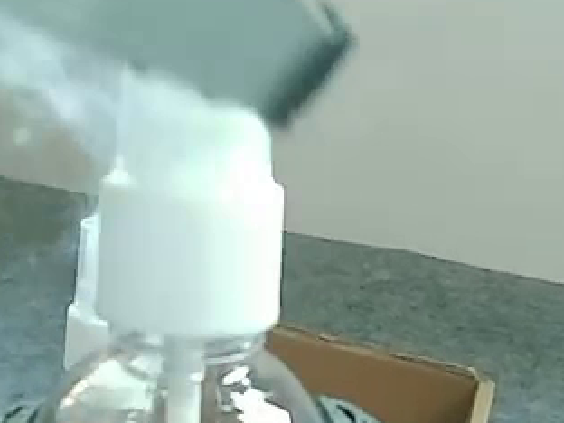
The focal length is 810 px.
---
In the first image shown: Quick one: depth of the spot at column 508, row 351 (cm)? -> 41.8 cm
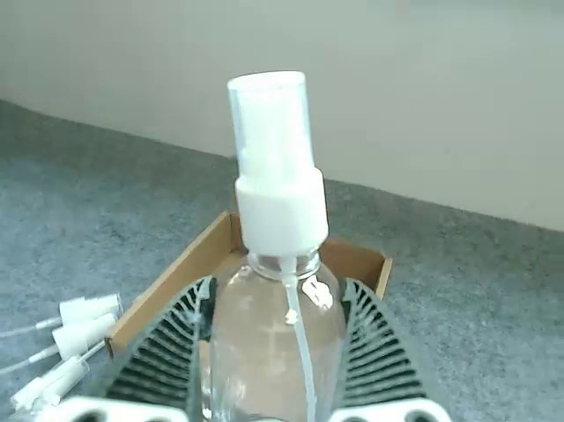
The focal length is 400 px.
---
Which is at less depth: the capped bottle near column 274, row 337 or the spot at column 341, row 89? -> the capped bottle near column 274, row 337
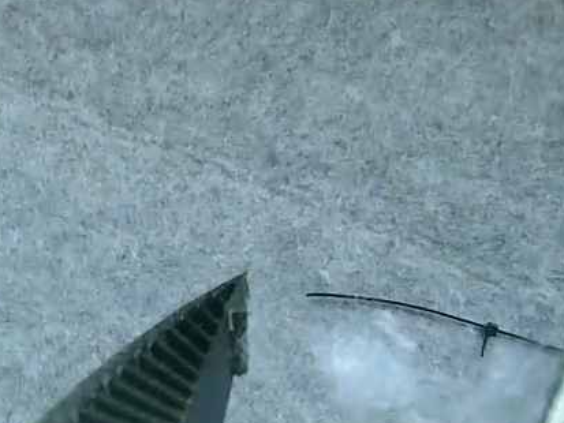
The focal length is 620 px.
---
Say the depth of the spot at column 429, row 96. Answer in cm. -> 26.7 cm
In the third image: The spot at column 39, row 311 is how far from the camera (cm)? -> 29.4 cm
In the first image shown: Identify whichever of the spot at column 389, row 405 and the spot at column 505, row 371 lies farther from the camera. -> the spot at column 505, row 371
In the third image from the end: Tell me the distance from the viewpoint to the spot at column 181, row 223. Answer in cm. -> 9.9 cm
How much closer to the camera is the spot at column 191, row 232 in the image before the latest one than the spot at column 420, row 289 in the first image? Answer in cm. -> 6.9 cm
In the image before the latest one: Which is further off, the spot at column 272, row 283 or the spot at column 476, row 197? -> the spot at column 476, row 197
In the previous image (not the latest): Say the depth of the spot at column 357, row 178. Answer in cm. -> 48.5 cm
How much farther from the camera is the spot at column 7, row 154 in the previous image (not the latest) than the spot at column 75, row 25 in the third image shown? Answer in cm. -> 20.3 cm
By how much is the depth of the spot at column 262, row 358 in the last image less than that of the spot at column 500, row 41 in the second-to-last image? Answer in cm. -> 9.0 cm
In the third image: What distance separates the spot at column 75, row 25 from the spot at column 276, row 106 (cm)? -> 11.3 cm
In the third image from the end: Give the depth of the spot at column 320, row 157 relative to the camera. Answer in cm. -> 50.0 cm
